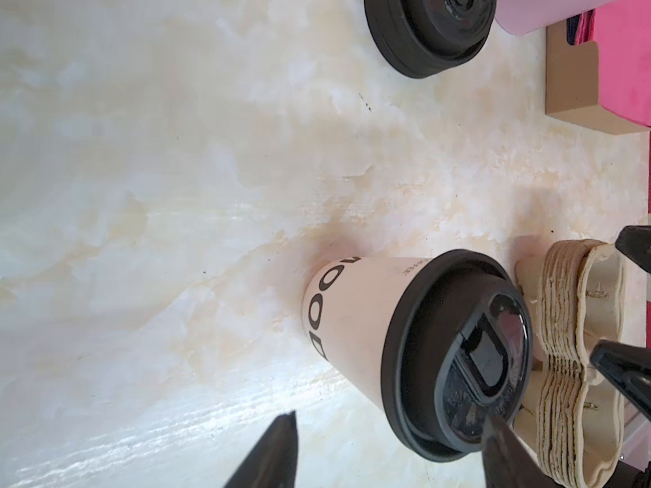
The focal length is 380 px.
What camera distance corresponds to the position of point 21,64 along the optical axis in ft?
0.585

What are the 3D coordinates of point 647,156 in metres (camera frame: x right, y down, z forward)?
(0.533, -0.135, 0.541)

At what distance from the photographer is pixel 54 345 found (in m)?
0.194

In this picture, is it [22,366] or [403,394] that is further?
[22,366]

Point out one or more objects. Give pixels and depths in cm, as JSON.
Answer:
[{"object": "brown cardboard tray", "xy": [576, 98], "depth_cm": 34.9}]

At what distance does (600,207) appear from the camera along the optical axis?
1.513ft

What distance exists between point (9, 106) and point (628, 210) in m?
0.683

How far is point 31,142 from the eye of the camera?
0.600ft

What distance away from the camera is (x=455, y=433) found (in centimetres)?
14.9

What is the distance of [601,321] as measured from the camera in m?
0.348

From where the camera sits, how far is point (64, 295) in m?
0.194

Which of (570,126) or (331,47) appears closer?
(331,47)

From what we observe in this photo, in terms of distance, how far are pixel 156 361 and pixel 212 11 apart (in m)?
0.174

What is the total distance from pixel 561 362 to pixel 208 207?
325 mm

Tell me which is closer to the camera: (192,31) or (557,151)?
(192,31)

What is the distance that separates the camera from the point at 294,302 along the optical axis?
24.9 cm

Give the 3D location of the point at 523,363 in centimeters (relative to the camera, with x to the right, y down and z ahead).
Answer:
(9.5, 5.4, 17.2)

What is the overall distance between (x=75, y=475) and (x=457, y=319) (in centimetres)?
18.6
